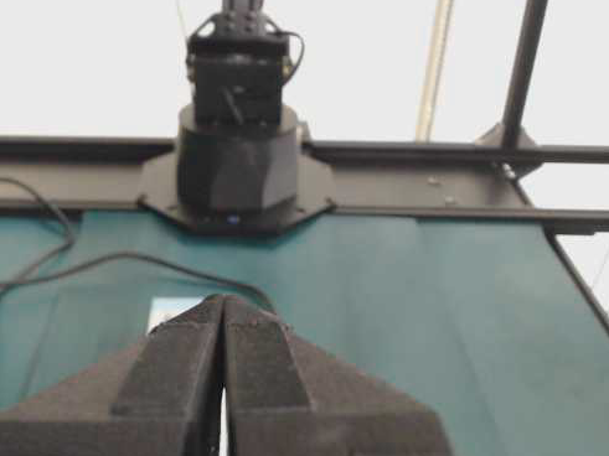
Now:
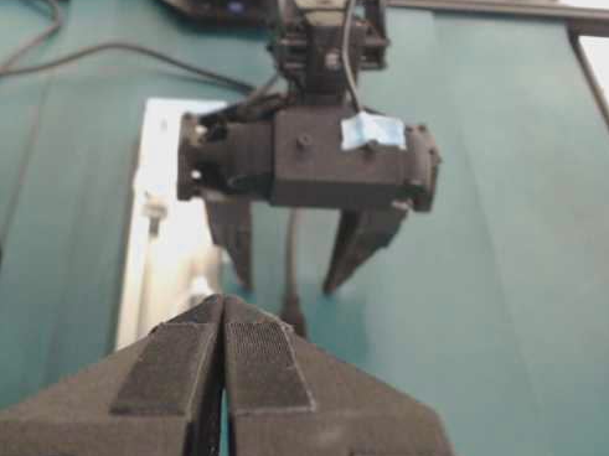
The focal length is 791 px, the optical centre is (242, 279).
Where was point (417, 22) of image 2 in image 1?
[402, 227]
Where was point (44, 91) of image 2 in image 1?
[55, 297]
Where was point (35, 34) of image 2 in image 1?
[48, 249]
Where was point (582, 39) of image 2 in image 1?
[559, 237]
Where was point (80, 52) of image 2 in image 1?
[89, 263]
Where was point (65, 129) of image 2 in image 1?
[73, 330]
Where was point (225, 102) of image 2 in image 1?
hidden
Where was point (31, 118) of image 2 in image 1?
[42, 321]
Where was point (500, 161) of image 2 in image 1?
[493, 345]
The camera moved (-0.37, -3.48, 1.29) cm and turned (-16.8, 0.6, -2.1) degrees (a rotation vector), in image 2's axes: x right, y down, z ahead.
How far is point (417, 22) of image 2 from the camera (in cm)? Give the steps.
Same point in image 1: (402, 227)
Lens distortion: small
With the camera's turn undone = (402, 227) rotated by (16.8, -0.6, 2.1) degrees = (410, -11)
Parallax in y = -11 - 22 = -33 px
Pixels from centre = -11 - 279 = -290 px
Depth = (focal length * move down - pixels from centre * move ahead) / parallax = (791 * (-3.48) - (-290) * 1.29) / (-33) = (-2752.68 - (-374.1)) / (-33) = -2378.58 / (-33) = 72.1 cm
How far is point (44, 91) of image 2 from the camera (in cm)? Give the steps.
Same point in image 1: (55, 297)
Lens distortion: small
With the camera's turn undone = (55, 297) rotated by (16.8, -0.6, 2.1) degrees = (43, 52)
Parallax in y = 52 - 91 = -39 px
Pixels from centre = 52 - 279 = -227 px
Depth = (focal length * move down - pixels from centre * move ahead) / parallax = (791 * (-3.48) - (-227) * 1.29) / (-39) = (-2752.68 - (-292.83)) / (-39) = -2459.85 / (-39) = 63.1 cm
